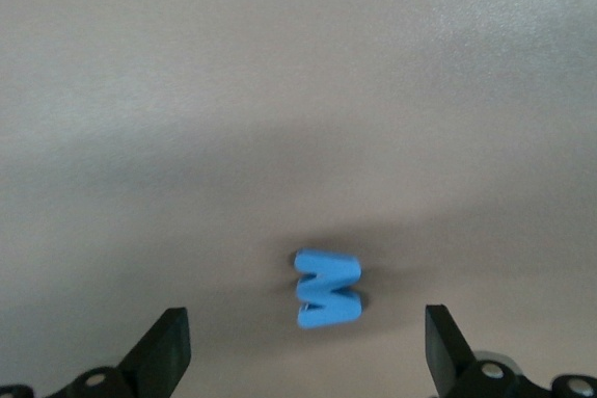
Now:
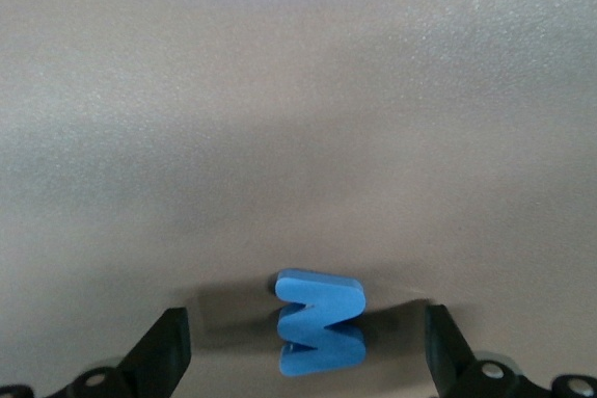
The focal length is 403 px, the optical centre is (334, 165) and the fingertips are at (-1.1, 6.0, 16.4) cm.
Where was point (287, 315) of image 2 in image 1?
[302, 282]
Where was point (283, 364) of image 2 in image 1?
[300, 319]
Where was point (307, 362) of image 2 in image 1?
[319, 317]
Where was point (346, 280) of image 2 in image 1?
[347, 257]
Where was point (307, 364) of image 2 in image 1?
[319, 319]
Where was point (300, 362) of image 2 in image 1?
[313, 317]
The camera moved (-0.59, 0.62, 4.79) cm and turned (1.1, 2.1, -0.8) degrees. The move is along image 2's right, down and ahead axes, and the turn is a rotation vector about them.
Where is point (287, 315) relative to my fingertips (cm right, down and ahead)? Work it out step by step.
Same point in image 1: (302, 282)
Lens distortion: small
Corrected for the turn = (302, 282) rotated by (-1.1, -2.1, 0.8) degrees = (285, 290)
Parallax in y = 290 - 315 = -25 px
Pixels from centre = 290 - 165 = 125 px
Depth = (focal length * move down - pixels from centre * move ahead) / parallax = (403 * 0.62 - 125 * 4.79) / (-25) = (249.86 - 598.75) / (-25) = -348.89 / (-25) = 14.0 cm
Right of the camera = (x - centre x) * depth / focal length = (287 - 334) * 14.0 / 403 = -1.6 cm
Down from the camera = (y - centre y) * depth / focal length = (315 - 165) * 14.0 / 403 = 5.2 cm
From the fingertips = (right, down, depth) - fingertips = (-1.6, 5.2, 14.0) - (-1.1, 6.0, 16.4) = (-0.5, -0.8, -2.4) cm
Between the fingers? maybe
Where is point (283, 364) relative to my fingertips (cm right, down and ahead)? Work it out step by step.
Same point in image 1: (300, 319)
Lens distortion: small
Corrected for the turn = (300, 319) rotated by (-1.1, -2.1, 0.8) degrees = (283, 328)
Parallax in y = 328 - 364 = -36 px
Pixels from centre = 328 - 165 = 163 px
Depth = (focal length * move down - pixels from centre * move ahead) / parallax = (403 * 0.62 - 163 * 4.79) / (-36) = (249.86 - 780.77) / (-36) = -530.91 / (-36) = 14.7 cm
Right of the camera = (x - centre x) * depth / focal length = (283 - 334) * 14.7 / 403 = -1.9 cm
Down from the camera = (y - centre y) * depth / focal length = (364 - 165) * 14.7 / 403 = 7.3 cm
From the fingertips = (right, down, depth) - fingertips = (-1.9, 7.3, 14.7) - (-1.1, 6.0, 16.4) = (-0.8, 1.3, -1.7) cm
Between the fingers? maybe
